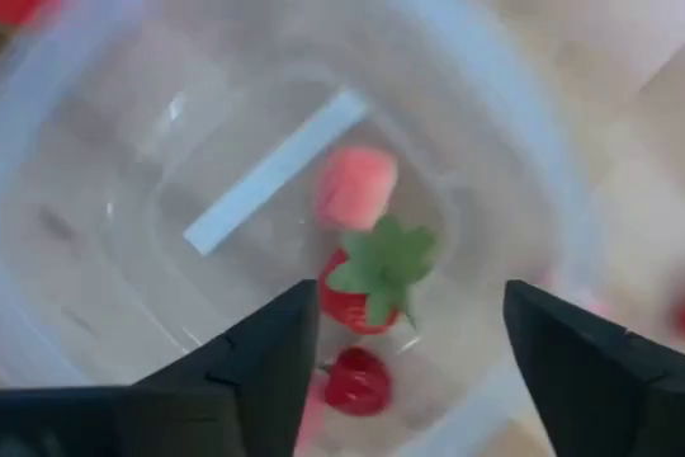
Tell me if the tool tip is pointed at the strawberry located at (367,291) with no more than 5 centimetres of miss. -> yes
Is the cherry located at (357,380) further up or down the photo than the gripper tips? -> down
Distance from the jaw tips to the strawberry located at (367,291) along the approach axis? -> 1.4 inches
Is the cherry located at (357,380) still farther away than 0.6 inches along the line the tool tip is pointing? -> yes
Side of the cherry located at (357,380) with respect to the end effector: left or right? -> left
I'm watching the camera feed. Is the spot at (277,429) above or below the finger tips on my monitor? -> below
